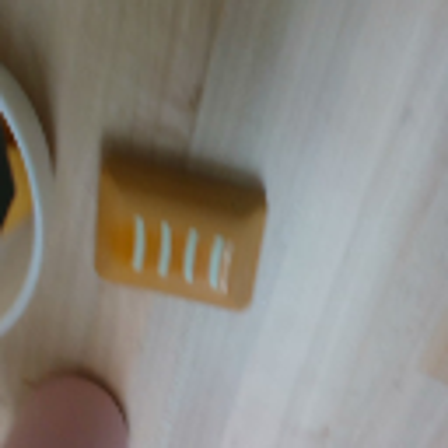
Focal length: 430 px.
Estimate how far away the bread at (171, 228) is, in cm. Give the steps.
Real size: about 8.7 cm
Endpoints: (98, 212), (258, 248)
Apparent size = sqrt((258 - 98)^2 + (248 - 212)^2) = 164 px
Depth = focal length * real size / apparent size = 430 * 8.7 / 164 = 22.8 cm
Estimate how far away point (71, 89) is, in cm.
23.1
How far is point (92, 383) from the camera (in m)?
0.28
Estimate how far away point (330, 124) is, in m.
0.23
